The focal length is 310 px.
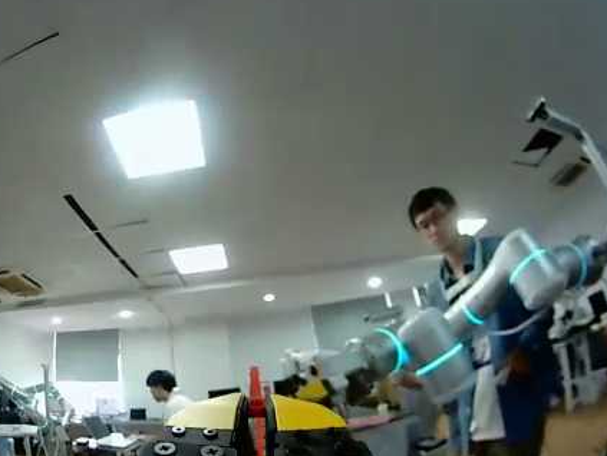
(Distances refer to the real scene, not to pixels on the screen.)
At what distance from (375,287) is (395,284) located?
0.444 m

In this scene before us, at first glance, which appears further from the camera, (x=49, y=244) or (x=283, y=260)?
(x=283, y=260)

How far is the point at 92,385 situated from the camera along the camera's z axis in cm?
397.1

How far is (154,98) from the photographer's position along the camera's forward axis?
1.477 meters

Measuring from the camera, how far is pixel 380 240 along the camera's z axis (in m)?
3.915

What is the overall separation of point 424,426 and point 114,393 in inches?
194.97

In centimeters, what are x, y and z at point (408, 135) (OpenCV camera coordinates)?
(84.4, -74.6, 225.4)

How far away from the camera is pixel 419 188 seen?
2.968 meters

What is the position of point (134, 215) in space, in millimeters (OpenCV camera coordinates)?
(-1443, -137, 2330)

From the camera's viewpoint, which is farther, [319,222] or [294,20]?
[319,222]

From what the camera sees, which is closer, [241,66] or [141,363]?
[241,66]

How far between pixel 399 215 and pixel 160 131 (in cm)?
268.8

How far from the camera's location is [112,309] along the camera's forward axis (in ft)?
12.535

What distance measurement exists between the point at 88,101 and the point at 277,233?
2.245 meters

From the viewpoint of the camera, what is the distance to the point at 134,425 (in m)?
3.601

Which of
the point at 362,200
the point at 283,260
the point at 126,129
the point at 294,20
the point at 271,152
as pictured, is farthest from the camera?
the point at 283,260

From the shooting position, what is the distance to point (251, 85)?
1.613 m

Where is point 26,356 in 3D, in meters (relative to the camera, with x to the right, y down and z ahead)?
(-4.992, 2.209, 3.415)

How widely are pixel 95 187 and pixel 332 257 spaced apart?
298.6 cm

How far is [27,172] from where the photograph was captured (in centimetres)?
148.1

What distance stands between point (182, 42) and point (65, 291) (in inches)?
146.62

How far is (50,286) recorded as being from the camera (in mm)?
2892

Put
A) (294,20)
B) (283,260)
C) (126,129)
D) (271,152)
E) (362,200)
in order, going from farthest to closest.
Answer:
(283,260) > (362,200) > (271,152) > (126,129) > (294,20)
